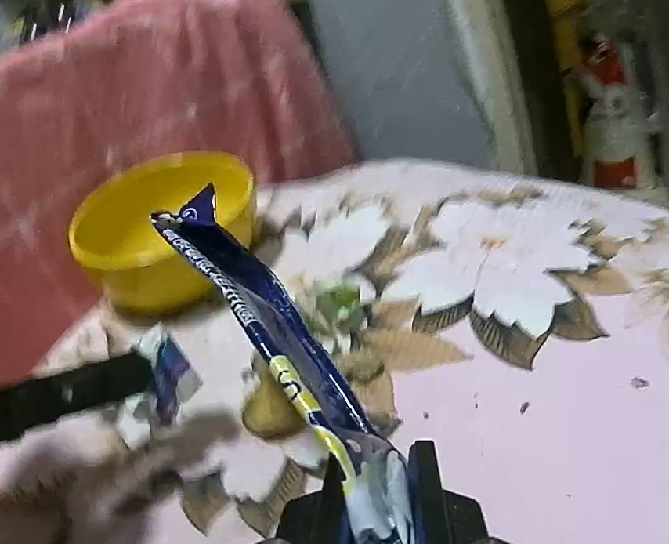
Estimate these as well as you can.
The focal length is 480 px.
The actual distance between the spot at (40, 415) and the spot at (12, 77) is close to 12.3 in.
The camera sees the spot at (293, 219) at a depth of 14.7 in.
The picture puts the spot at (549, 29) at a depth of 47.1 in.
